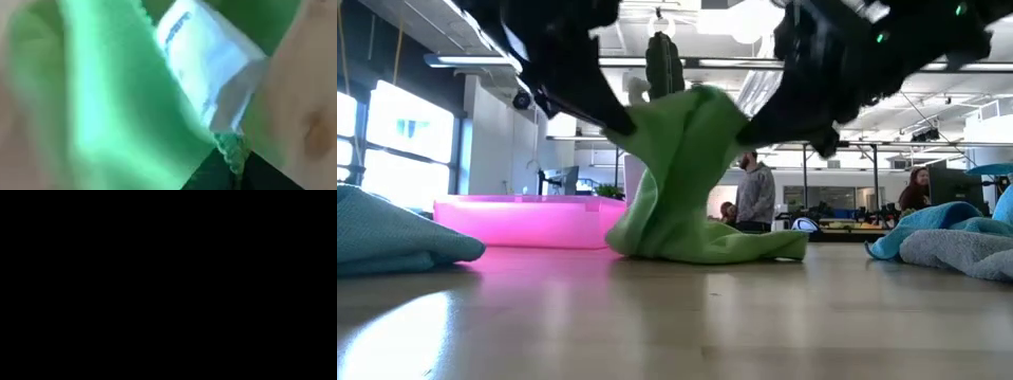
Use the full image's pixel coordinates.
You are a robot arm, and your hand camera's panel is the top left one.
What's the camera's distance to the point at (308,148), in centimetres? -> 22 centimetres, roughly.
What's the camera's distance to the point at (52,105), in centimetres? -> 26 centimetres, roughly.
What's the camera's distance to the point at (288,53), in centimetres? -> 26 centimetres, roughly.
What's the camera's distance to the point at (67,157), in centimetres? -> 24 centimetres, roughly.
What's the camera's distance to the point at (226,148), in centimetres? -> 9 centimetres, roughly.
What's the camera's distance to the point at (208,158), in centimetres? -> 9 centimetres, roughly.
